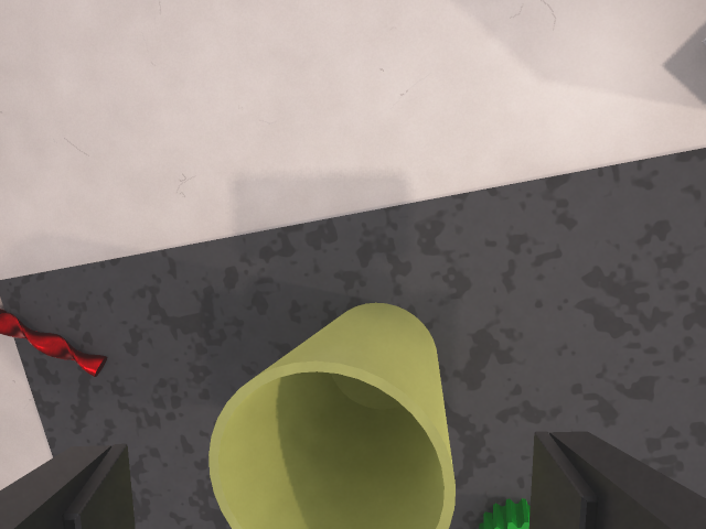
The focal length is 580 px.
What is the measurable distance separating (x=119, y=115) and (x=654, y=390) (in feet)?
0.815

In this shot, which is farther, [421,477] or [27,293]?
[27,293]

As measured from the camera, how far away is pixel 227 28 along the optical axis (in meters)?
0.234

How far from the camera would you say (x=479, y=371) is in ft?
0.792

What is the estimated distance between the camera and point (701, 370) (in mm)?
223

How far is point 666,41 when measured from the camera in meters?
0.203

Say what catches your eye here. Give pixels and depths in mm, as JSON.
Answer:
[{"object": "cup", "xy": [340, 432], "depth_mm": 231}]

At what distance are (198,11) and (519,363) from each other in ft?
0.633

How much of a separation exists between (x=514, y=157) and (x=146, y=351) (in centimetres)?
18.5

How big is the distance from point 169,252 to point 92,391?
0.279 ft

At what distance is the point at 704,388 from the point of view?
224 mm

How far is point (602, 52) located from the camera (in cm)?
20.8

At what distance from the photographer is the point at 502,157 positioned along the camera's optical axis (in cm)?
22.3

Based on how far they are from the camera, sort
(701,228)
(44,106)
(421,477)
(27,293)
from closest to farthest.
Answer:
(421,477), (701,228), (44,106), (27,293)

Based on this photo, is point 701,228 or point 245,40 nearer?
point 701,228

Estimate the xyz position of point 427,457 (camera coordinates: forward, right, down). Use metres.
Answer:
(0.195, 0.025, 0.065)

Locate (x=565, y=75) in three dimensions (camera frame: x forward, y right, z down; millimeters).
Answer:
(212, 78, -69)

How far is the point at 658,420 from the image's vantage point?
23.1 cm
